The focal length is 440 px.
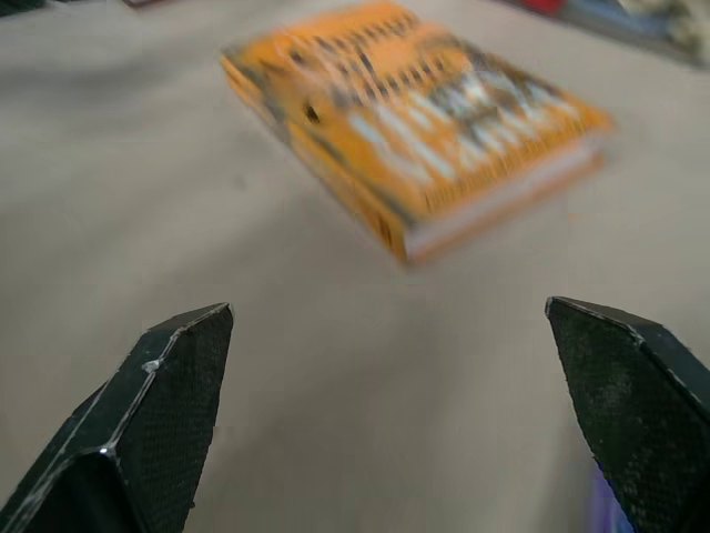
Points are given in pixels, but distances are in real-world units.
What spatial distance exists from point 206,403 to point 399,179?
167 millimetres

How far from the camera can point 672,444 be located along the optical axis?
0.06m

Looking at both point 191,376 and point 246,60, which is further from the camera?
point 246,60

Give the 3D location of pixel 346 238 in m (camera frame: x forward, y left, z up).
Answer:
(0.234, 0.003, 0.016)

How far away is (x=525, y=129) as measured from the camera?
24.5 cm

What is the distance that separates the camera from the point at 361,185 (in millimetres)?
224

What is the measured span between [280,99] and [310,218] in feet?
0.30

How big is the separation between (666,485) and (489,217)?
184mm

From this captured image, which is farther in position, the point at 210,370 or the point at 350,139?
the point at 350,139

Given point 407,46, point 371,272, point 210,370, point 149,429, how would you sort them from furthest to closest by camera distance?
1. point 407,46
2. point 371,272
3. point 210,370
4. point 149,429

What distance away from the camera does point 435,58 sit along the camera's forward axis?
11.83 inches

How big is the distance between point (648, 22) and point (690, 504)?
403 mm

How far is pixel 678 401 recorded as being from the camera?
0.202 ft

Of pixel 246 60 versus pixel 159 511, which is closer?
pixel 159 511

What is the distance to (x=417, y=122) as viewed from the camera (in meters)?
0.26

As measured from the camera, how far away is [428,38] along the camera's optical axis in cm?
31.9

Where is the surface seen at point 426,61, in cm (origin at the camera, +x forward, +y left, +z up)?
(29.8, -5.1, 14.2)

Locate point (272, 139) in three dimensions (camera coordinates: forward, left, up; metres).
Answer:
(0.296, 0.054, 0.087)

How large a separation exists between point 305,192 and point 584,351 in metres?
0.20

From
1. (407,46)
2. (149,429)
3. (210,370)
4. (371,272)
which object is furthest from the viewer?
(407,46)

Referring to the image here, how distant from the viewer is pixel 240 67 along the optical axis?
31.1cm

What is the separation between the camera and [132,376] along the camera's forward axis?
0.07 meters

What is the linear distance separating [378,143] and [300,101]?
69 millimetres
